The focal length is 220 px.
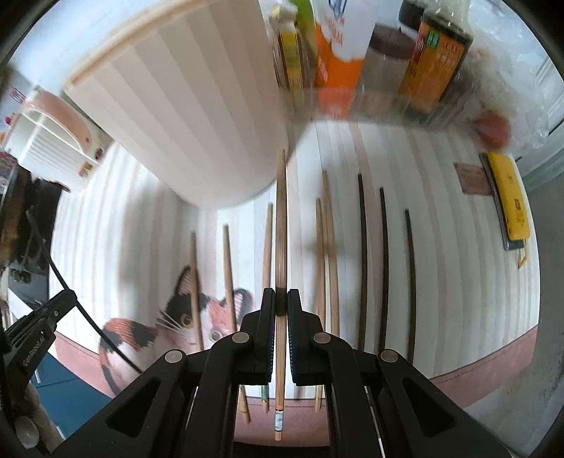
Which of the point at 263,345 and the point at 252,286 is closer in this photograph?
the point at 263,345

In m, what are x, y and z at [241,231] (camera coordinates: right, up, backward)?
(-0.046, 0.010, -0.240)

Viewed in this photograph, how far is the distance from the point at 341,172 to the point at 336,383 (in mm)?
232

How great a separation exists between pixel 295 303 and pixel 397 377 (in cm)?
6.4

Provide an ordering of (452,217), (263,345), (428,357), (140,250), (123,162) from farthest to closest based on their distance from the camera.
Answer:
1. (123,162)
2. (140,250)
3. (452,217)
4. (428,357)
5. (263,345)

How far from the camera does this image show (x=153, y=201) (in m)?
0.268

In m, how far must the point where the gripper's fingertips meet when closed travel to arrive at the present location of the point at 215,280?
0.127

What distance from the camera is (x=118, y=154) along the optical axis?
0.992 ft

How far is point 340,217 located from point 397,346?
0.157m

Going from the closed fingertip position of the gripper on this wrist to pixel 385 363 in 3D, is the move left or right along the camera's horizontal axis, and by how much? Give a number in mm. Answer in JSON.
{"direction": "right", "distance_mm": 36}

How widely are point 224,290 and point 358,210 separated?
172mm

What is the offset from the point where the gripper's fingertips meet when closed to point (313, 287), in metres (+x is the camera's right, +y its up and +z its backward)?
(0.031, -0.012, -0.089)

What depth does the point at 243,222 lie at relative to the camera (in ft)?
0.795

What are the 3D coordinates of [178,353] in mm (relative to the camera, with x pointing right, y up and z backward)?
(-38, -42, -66)

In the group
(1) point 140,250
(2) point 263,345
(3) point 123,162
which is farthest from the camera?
(3) point 123,162

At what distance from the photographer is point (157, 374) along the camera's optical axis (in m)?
0.056

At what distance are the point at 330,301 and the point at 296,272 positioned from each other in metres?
0.046

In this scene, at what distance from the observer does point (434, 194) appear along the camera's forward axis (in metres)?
0.229

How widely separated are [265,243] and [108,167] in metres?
0.352

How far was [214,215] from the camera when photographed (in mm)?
249

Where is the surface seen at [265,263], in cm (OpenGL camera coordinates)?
(-1.8, -2.5, -23.0)

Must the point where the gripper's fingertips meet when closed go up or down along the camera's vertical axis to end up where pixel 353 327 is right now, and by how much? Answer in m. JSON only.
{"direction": "down", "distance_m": 0.054}

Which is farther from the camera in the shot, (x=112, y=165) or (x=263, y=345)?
(x=112, y=165)

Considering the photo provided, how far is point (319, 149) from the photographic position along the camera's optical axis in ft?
0.828

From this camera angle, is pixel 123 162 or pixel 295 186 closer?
pixel 295 186

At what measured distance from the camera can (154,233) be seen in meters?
0.258

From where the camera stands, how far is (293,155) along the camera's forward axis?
254 millimetres
